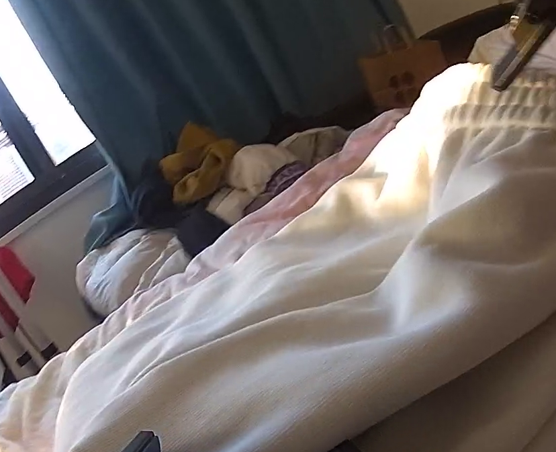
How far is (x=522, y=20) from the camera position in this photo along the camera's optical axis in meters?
0.197

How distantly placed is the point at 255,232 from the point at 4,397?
1.105 ft

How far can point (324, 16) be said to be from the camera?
194.8 cm

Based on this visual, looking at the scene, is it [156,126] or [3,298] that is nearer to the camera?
[3,298]

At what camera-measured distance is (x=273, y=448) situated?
0.384 feet

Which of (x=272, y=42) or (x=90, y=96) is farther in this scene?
(x=272, y=42)

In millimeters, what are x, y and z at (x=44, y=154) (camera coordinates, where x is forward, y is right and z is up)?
(1685, -838, 289)

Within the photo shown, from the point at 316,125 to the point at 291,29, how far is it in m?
0.547

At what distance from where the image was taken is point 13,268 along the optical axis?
143.1cm

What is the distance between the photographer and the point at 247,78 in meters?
1.803

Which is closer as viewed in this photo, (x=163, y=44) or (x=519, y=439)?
(x=519, y=439)

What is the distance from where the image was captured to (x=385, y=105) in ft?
5.930

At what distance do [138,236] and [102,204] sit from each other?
0.372m

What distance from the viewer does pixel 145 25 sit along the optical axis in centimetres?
161.7

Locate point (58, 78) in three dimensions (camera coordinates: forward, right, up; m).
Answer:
(1.414, -0.664, 0.487)

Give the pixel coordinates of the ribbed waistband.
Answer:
(526, 107)

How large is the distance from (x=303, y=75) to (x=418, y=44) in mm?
457

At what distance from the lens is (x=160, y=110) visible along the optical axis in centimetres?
160.1
